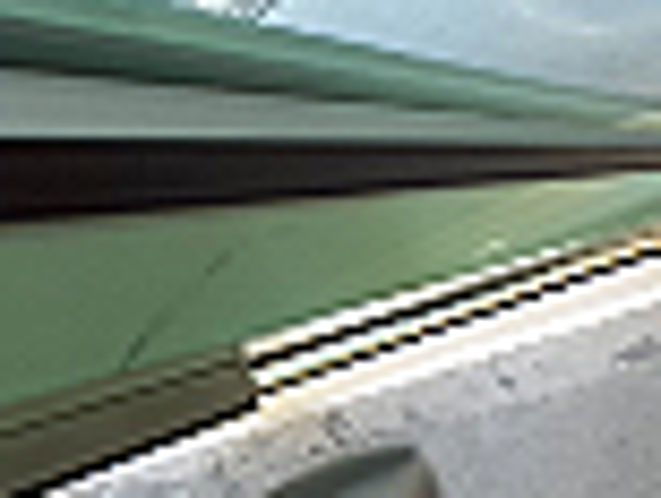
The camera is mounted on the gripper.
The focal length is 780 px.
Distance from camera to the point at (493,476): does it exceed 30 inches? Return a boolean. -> true
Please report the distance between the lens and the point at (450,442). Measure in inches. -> roughly 50.1 inches
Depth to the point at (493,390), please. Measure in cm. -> roughly 121.5 centimetres
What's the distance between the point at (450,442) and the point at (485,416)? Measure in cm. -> roughly 8.1 centimetres
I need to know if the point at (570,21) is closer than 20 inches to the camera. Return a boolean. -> false
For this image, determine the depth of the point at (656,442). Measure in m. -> roughly 1.061 metres
